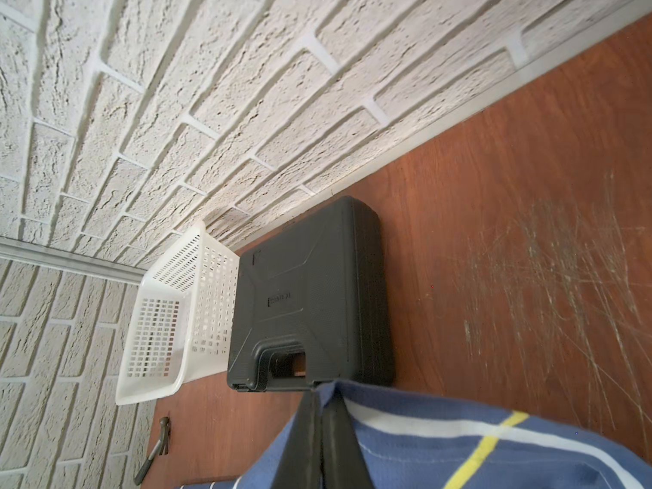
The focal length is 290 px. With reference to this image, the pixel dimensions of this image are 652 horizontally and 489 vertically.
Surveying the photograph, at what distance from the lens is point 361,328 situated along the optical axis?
10.71 inches

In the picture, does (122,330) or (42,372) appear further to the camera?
(122,330)

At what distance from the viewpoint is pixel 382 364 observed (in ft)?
0.908

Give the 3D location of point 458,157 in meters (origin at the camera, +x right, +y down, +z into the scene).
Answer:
(0.142, -0.087, 0.310)

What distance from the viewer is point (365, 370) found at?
259 millimetres

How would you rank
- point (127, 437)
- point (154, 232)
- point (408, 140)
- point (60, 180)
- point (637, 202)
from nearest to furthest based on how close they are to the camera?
point (637, 202), point (408, 140), point (60, 180), point (154, 232), point (127, 437)

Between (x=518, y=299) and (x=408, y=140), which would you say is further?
(x=408, y=140)

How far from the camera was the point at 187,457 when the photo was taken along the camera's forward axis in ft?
1.787

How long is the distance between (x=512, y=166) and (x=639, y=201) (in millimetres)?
90

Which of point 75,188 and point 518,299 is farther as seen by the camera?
point 75,188

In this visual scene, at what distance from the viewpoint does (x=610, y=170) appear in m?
0.217

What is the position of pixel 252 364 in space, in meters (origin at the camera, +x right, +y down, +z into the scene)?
(-0.092, 0.140, 0.362)

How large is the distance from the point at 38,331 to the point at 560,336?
3.169 ft

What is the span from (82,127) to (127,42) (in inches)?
6.44

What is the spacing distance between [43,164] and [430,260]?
23.32 inches

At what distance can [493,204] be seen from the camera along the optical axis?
0.269m

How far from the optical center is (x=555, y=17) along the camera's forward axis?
0.269 meters

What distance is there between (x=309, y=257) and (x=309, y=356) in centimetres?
10.2

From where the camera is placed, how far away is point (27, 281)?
0.686m

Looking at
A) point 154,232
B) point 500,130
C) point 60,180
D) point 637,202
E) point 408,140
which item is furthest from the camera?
point 154,232

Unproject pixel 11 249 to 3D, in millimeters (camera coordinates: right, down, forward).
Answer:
(-732, 12, 672)

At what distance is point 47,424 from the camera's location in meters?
0.635

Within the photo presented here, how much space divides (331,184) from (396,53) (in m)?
0.209
